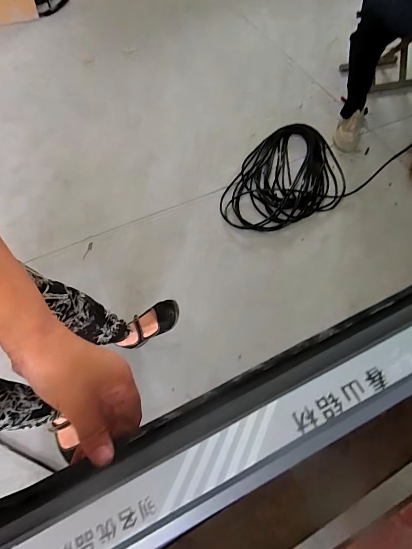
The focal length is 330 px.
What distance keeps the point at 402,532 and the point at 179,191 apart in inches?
52.36

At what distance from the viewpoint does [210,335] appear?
1.040 meters

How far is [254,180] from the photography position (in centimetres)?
135.6

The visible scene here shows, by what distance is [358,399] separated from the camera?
21.6 centimetres

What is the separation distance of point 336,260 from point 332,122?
68.7 centimetres

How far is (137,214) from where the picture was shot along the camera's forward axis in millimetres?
1359

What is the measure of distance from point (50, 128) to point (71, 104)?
0.252m

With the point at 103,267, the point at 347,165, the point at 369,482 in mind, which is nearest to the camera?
the point at 369,482

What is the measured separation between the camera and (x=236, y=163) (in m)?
1.442

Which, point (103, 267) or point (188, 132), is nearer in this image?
point (103, 267)

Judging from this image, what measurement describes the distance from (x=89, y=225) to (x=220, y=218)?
0.526 m

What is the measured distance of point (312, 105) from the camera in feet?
5.025

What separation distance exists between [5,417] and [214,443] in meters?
0.685

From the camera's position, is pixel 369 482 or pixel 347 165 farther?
pixel 347 165

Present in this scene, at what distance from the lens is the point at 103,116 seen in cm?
175.4

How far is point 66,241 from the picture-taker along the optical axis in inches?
49.72

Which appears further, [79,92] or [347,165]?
[79,92]

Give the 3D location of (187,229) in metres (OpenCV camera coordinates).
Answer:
(-0.076, -0.181, 1.289)

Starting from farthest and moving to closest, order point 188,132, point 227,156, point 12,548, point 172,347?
point 188,132 > point 227,156 > point 172,347 > point 12,548

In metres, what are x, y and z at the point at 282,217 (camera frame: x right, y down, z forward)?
(0.296, -0.226, 1.278)

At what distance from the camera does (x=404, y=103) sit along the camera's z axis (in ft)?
5.219

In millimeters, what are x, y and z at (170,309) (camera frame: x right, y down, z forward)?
(-107, 101, 960)

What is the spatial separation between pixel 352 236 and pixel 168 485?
48.34 inches
